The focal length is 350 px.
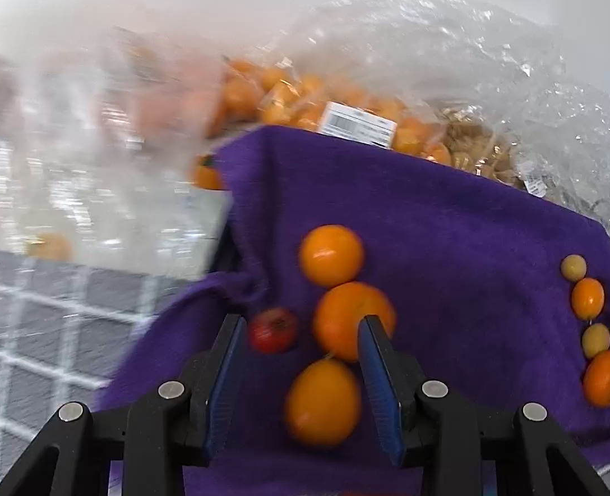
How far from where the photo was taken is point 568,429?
15.6cm

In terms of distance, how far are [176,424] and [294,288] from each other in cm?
12.6

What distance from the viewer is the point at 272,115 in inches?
10.35

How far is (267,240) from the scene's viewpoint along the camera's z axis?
0.198 metres

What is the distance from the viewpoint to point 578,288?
0.211 m

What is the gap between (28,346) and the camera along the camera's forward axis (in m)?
0.141

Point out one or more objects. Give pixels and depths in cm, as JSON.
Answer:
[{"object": "purple cloth", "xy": [465, 239], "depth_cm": 23.9}, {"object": "small red fruit", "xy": [272, 329], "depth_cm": 15.9}]

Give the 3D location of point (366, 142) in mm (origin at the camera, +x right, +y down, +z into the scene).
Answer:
(47, -81, 254)

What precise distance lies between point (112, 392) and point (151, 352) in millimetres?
24

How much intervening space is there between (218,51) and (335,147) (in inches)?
7.52

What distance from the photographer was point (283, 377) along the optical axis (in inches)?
6.34

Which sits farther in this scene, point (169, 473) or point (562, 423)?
point (562, 423)

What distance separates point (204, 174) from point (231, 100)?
3.09 inches

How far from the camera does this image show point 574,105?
252mm

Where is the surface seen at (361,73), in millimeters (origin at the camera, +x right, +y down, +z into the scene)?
(49, -149, 266)

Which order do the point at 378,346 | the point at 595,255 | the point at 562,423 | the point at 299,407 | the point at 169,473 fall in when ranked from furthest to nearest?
the point at 595,255
the point at 562,423
the point at 299,407
the point at 378,346
the point at 169,473

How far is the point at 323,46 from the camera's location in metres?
0.250

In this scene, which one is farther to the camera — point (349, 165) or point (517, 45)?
point (517, 45)
